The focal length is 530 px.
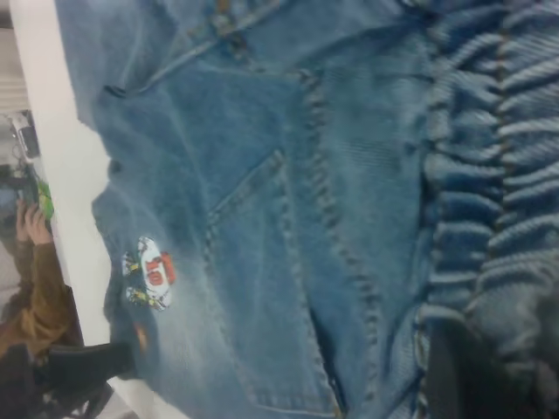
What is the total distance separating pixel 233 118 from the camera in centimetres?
25.9

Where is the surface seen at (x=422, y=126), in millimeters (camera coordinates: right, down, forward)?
(43, -26, 157)

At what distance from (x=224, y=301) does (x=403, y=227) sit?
0.566ft

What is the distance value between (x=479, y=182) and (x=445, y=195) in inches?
0.43

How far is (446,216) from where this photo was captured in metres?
0.156

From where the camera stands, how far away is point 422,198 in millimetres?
162

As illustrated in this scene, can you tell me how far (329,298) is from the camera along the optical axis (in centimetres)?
21.3

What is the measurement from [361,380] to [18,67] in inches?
36.73

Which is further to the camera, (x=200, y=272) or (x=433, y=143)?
(x=200, y=272)

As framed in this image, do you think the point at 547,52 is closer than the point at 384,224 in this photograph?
Yes

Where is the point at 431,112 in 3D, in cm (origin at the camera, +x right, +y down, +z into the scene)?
(4.5, -2.9, 15.4)

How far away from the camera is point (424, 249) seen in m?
0.165

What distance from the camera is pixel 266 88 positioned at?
0.743 ft

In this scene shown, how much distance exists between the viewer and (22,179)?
6.624 ft

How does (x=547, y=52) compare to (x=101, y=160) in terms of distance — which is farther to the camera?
(x=101, y=160)

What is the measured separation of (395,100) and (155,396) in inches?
18.33

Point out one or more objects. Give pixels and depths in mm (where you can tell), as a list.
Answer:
- waistband (497, 175): 142 mm
- seated person (34, 297)

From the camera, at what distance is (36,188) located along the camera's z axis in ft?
6.085
